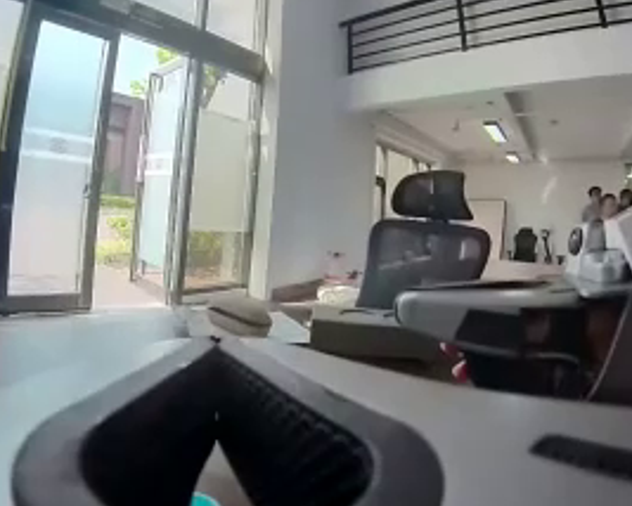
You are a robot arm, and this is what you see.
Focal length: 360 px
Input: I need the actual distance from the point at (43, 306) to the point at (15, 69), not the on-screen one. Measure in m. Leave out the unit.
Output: 1.75
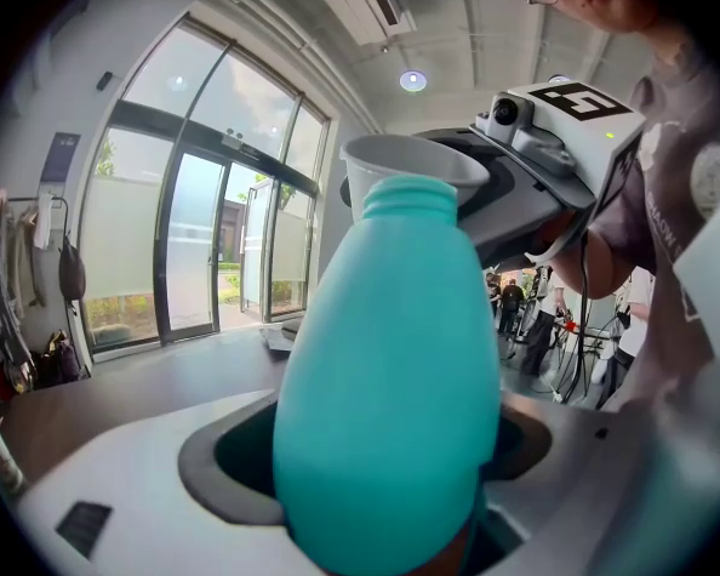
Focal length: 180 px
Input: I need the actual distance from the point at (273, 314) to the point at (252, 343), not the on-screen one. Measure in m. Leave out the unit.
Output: 2.64
